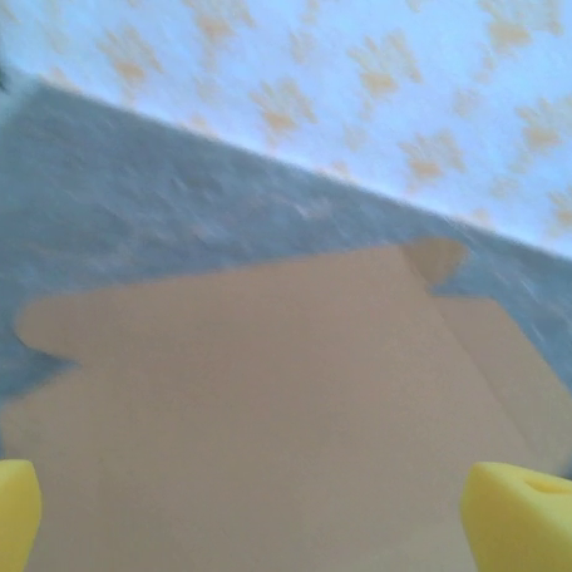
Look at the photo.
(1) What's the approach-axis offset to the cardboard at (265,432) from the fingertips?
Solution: 16.8cm along the approach axis.
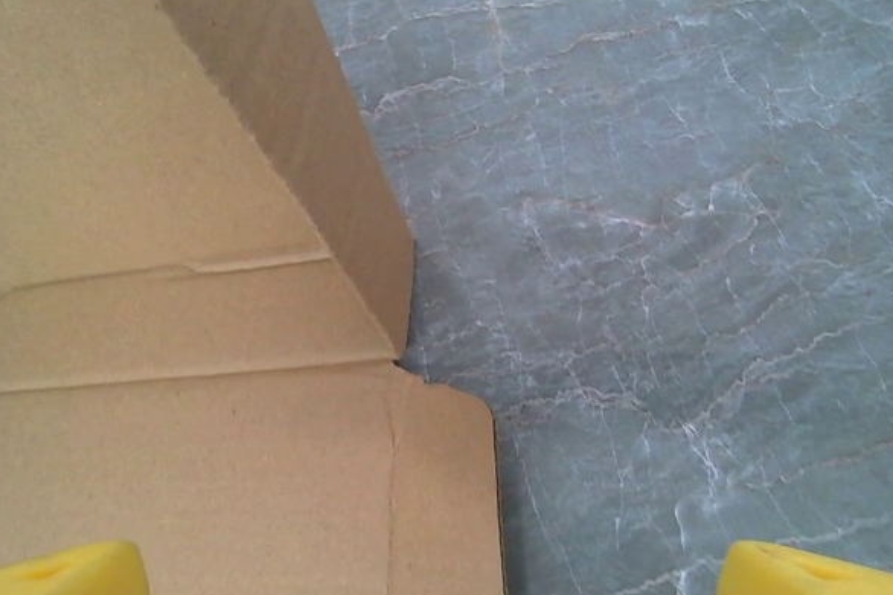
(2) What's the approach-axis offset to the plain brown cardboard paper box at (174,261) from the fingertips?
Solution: 16.3cm along the approach axis.
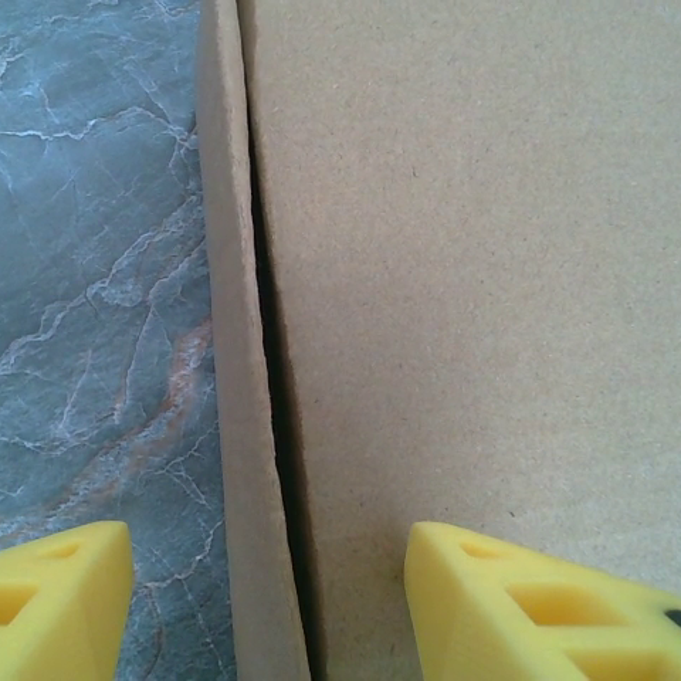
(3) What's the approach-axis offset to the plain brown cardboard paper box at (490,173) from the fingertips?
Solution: 5.6cm along the approach axis.
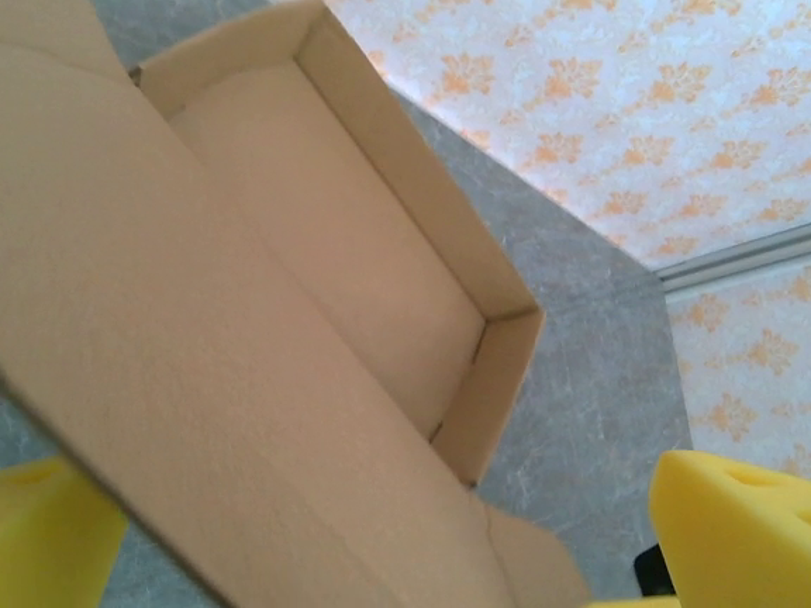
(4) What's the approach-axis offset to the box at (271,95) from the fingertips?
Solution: 30.5cm along the approach axis.
